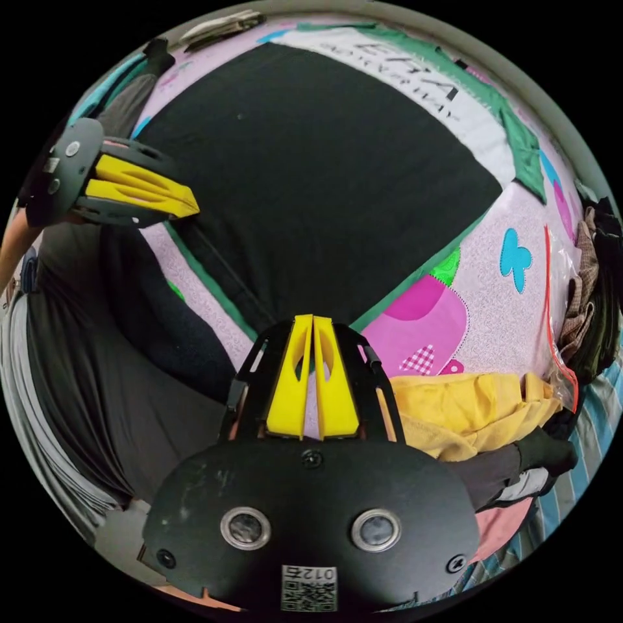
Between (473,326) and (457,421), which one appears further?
(473,326)

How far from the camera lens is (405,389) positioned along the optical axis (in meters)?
0.21

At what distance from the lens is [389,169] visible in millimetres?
165

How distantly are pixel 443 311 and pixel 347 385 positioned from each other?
0.689ft

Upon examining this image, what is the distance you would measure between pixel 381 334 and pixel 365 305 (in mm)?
44

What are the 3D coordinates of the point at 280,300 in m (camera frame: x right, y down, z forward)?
(-0.037, -0.021, 0.213)

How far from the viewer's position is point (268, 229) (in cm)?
19.4

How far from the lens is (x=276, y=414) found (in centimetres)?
6.2

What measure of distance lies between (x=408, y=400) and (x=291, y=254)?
226 millimetres

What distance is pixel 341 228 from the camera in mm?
189

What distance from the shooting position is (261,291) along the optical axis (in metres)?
0.21

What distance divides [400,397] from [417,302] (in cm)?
12.1

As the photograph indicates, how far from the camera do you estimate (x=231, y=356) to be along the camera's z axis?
0.796ft

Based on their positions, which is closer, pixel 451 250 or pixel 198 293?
pixel 451 250

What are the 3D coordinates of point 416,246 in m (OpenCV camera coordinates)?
(0.124, -0.084, 0.187)

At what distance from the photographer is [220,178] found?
0.18 m

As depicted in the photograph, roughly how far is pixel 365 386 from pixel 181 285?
0.27 meters

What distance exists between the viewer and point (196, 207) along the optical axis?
0.614 feet

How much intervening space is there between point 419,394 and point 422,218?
8.57 inches

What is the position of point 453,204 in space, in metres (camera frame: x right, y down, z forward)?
(0.186, -0.149, 0.168)

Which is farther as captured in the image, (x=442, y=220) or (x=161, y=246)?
(x=161, y=246)
